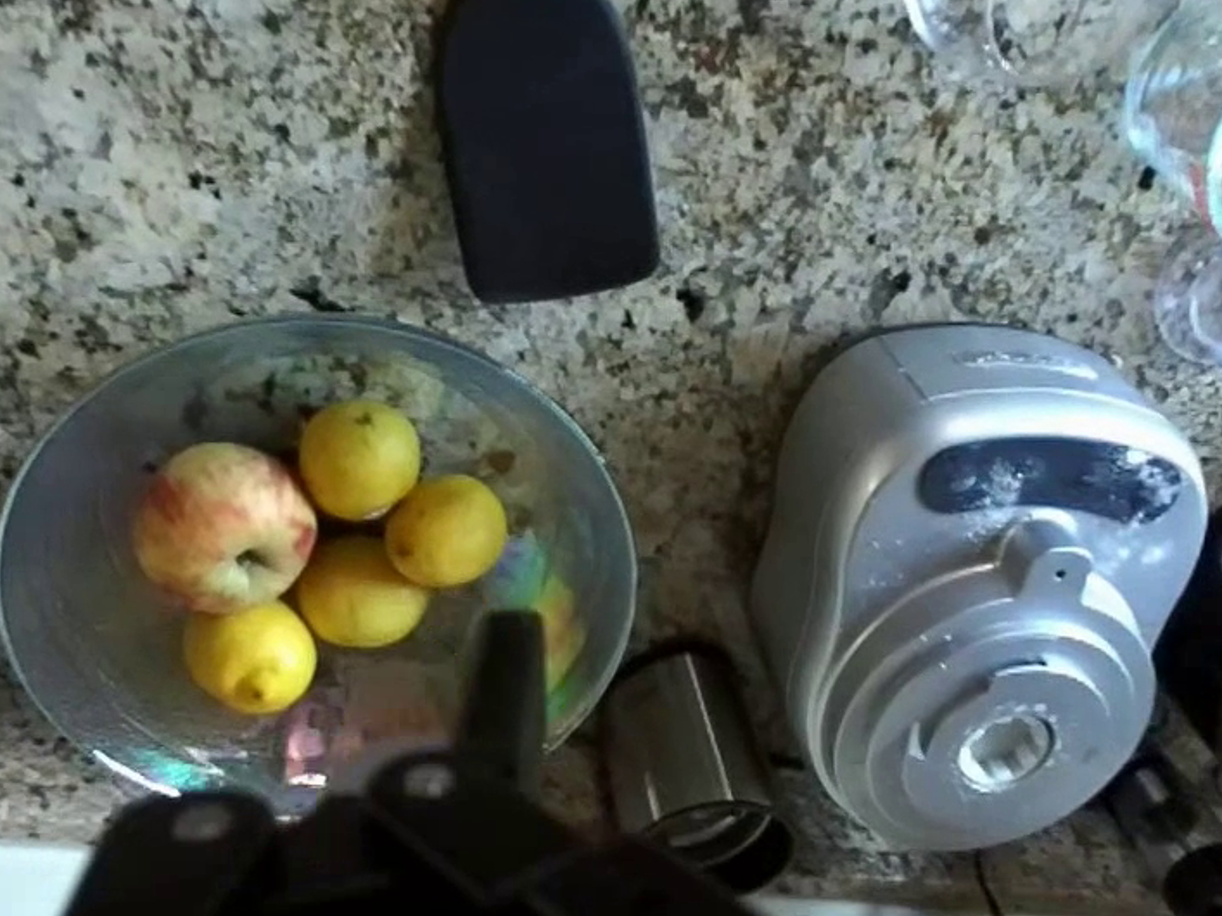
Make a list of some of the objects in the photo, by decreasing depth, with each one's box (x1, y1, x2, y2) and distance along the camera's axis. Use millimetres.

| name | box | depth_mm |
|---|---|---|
| stainless steel cylinder | [600, 641, 793, 892] | 701 |
| yellow lemon | [294, 536, 430, 648] | 646 |
| yellow lemon | [384, 475, 508, 588] | 633 |
| yellow lemon | [183, 601, 316, 716] | 633 |
| yellow lemon | [299, 399, 420, 520] | 610 |
| silver kitchen appliance | [752, 325, 1206, 850] | 604 |
| red yellow apple | [133, 442, 316, 614] | 589 |

